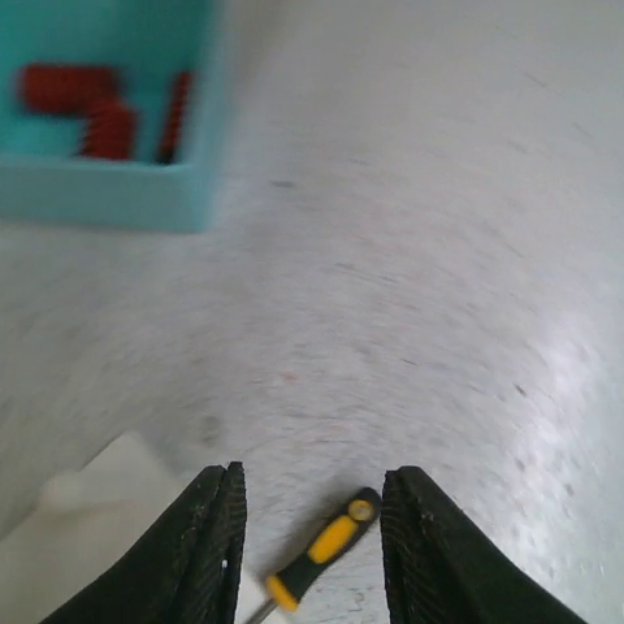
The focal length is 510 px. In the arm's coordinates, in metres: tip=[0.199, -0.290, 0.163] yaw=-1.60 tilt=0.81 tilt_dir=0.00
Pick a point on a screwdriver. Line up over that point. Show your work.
Screwdriver: at (346, 527)
Spot straight below the gripper: (333, 505)
Offset right in the picture: about 0.006 m
Offset up in the picture: about -0.010 m
Picture right, in the arm's axes = (cos(yaw), sin(yaw)) = (cos(-1.60), sin(-1.60)) = (-0.029, -1.000)
Picture up, in the arm's axes = (-sin(yaw), cos(yaw)) = (1.000, -0.029)
Move = offset right * picture right + offset up * picture up = 0.006 * (-0.029, -1.000) + (-0.010) * (1.000, -0.029) = (-0.010, -0.006) m
Target = tip + move = (0.199, -0.290) + (-0.010, -0.006) = (0.189, -0.296) m
Distance to move = sqrt((-0.010)^2 + (-0.006)^2) = 0.012 m
Lined up before moving (within 0.02 m)? 0.012 < 0.02, so yes
